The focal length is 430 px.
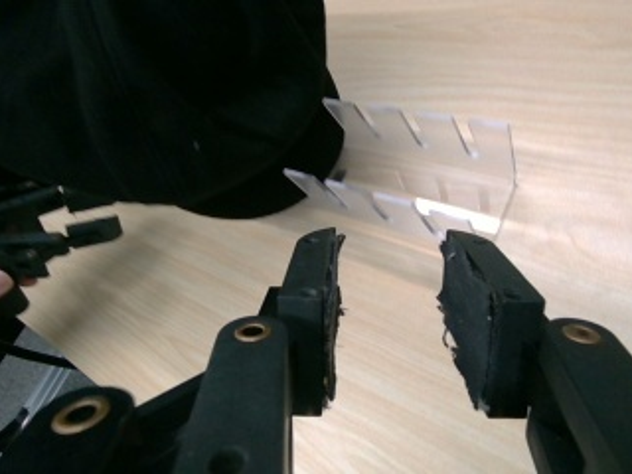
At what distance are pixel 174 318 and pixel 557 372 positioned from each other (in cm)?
38.6

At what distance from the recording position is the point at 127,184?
9.88 inches

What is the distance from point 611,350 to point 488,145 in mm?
261

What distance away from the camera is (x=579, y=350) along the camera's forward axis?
0.062 m

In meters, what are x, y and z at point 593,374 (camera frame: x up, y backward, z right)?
(-0.019, -0.057, 0.039)

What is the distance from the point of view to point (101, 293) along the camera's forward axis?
466mm

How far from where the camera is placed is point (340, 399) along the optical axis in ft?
0.990

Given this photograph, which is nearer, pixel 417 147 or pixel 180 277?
pixel 417 147

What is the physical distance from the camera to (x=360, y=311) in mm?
321

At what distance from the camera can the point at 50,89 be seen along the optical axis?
0.753ft

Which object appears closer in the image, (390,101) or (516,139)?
(516,139)

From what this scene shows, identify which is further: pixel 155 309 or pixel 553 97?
pixel 155 309

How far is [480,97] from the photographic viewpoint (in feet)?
1.127

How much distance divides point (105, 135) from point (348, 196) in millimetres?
151

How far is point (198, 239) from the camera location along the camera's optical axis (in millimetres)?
432

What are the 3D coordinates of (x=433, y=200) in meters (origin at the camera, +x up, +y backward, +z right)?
(0.028, -0.328, 0.092)

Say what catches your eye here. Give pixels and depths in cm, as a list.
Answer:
- rack (427,166): 34.1 cm

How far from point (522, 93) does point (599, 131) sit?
2.63 inches
